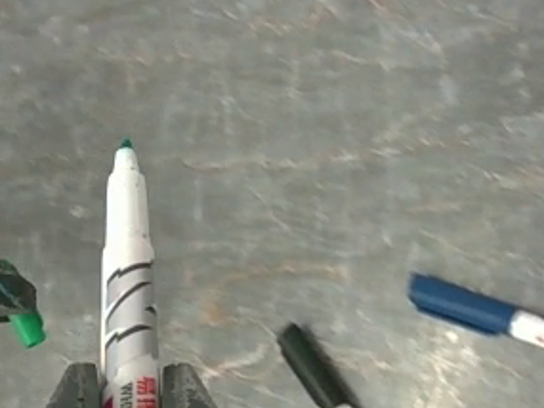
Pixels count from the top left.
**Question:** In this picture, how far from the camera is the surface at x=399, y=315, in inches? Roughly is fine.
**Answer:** 13 in

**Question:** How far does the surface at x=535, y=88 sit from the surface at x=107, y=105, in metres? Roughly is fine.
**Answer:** 0.22 m

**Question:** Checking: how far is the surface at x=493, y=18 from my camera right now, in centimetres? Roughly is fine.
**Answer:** 35 cm

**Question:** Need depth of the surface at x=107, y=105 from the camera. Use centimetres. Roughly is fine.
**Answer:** 44 cm

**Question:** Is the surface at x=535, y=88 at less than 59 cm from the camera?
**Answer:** yep

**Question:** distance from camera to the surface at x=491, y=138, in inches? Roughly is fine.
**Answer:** 13 in

